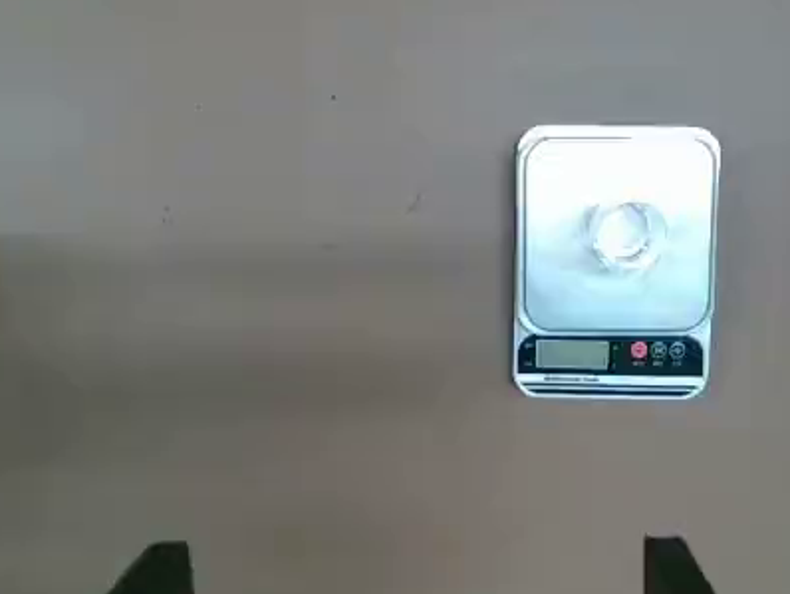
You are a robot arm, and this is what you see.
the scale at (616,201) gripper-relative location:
right by 11.3 centimeters, then up by 6.0 centimeters, then forward by 40.2 centimeters
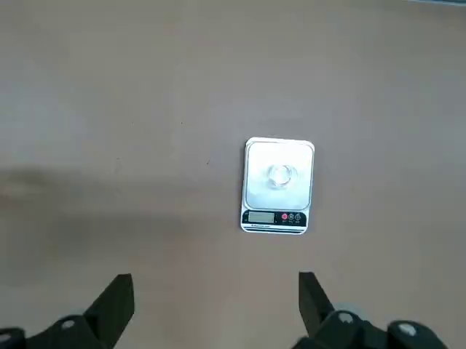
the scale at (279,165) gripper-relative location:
right by 10.0 centimeters, then up by 2.6 centimeters, then forward by 43.4 centimeters
